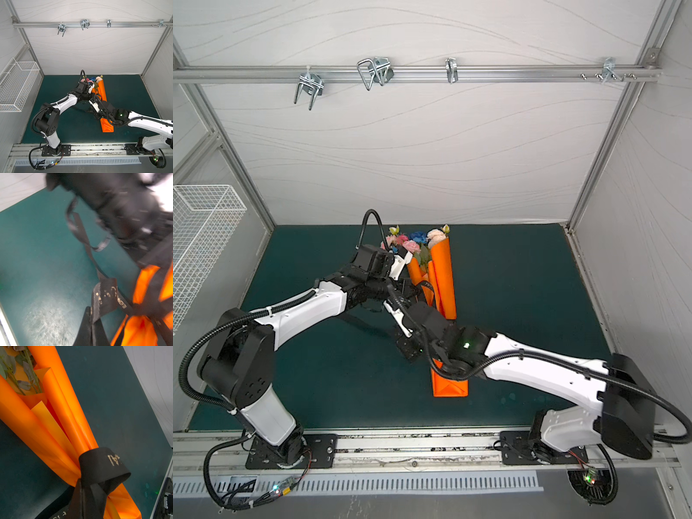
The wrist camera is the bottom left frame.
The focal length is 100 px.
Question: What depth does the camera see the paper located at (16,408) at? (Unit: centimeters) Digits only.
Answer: 12.1

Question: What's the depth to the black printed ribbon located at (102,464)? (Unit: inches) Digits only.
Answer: 3.3

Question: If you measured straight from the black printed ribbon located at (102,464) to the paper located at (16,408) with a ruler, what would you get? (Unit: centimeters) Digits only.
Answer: 12.3

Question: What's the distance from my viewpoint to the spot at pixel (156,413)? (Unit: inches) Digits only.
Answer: 21.8

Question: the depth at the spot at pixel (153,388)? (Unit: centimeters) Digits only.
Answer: 51.7

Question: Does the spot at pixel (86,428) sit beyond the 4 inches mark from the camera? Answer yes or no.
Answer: Yes

